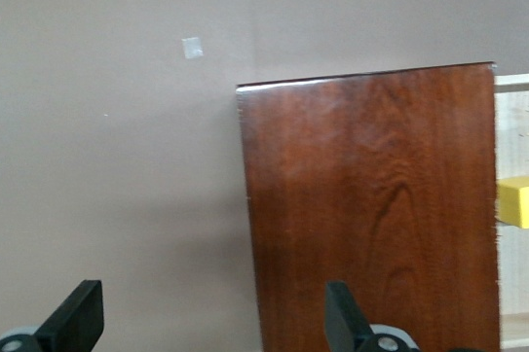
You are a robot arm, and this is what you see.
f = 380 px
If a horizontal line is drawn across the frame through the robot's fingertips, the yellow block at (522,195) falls above it.
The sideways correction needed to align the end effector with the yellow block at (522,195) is 33.4 cm right.
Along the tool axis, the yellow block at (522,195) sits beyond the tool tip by 26.3 cm.
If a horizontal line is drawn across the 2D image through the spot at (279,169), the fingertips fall below it.
